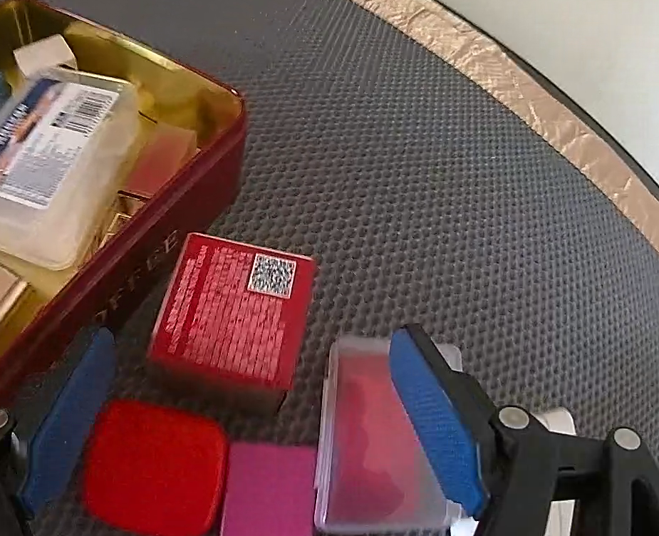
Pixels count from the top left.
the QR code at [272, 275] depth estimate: 5.7 inches
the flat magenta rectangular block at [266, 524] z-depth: 5.2 inches
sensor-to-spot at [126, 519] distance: 4.7 inches
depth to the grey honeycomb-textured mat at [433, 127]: 10.7 inches
